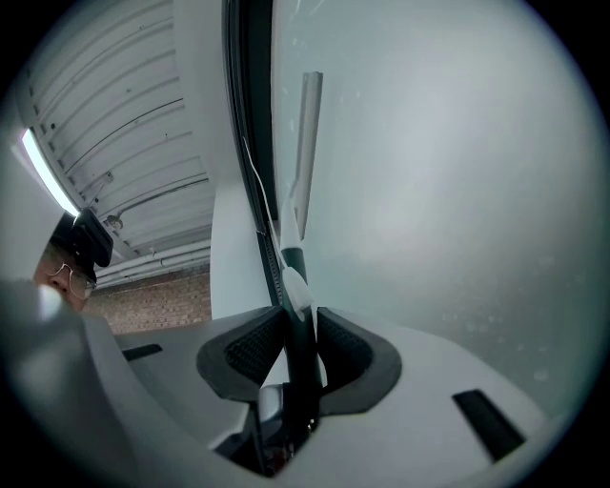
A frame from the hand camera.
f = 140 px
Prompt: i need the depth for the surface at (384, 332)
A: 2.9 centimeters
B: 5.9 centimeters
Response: B

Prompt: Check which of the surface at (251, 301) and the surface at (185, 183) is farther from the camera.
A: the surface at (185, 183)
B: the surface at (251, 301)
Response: A

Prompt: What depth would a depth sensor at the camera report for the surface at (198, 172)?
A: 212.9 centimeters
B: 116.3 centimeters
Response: B

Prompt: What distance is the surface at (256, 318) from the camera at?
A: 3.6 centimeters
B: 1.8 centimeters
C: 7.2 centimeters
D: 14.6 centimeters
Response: C

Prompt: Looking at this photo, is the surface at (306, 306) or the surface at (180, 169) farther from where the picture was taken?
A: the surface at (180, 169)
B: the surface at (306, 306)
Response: A

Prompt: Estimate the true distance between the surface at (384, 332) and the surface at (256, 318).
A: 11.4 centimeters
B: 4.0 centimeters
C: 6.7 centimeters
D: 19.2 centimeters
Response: C

